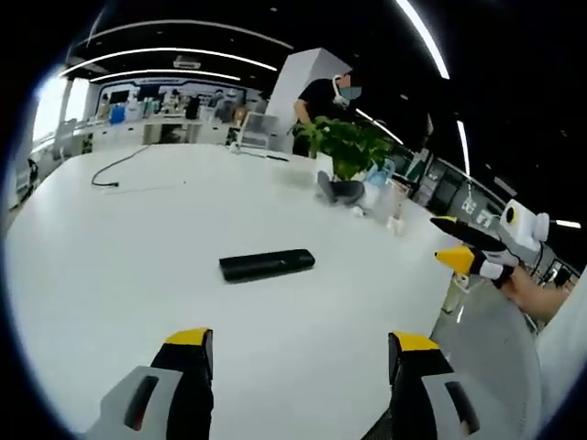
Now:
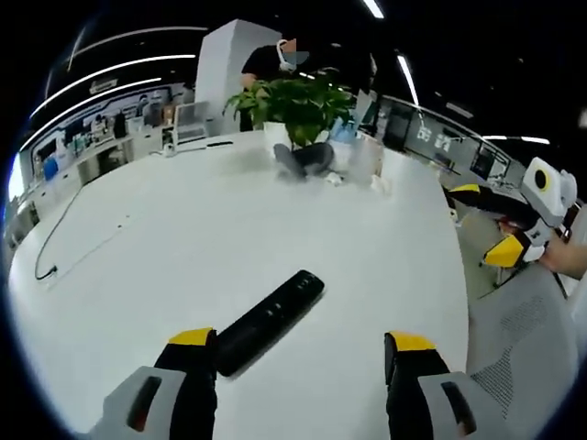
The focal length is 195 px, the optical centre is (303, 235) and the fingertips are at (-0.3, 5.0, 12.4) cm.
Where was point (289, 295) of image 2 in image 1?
[291, 260]
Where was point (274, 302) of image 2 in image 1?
[280, 259]
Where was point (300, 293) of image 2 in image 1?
[298, 263]
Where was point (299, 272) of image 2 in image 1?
[303, 250]
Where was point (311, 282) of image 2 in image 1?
[308, 260]
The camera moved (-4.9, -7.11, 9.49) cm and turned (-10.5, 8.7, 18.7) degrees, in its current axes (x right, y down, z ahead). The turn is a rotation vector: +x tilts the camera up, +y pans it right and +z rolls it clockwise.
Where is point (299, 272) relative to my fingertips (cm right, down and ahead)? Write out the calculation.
In image 1: (303, 250)
Lens distortion: small
Without the rotation = (303, 250) rotated by (10.5, -8.7, -18.7) degrees = (273, 219)
Disparity in y = 219 − 272 = -53 px
Pixels from centre = 219 − 235 = -16 px
Depth = (focal length × move down − pixels from centre × move ahead) / disparity = (195 × (-7.11) − (-16) × 9.49) / (-53) = (-1386.45 − (-151.84)) / (-53) = -1234.61 / (-53) = 23.3 cm
Right of the camera = (x − centre x) × depth / focal length = (299 − 303) × 23.3 / 195 = -0.5 cm
Down from the camera = (y − centre y) × depth / focal length = (272 − 235) × 23.3 / 195 = 4.4 cm
Offset = (right, down, depth) − fingertips = (-0.5, 4.4, 23.3) − (-0.3, 5.0, 12.4) = (-0.2, -0.6, 10.9) cm
Would the fingertips close on that exact spot? no
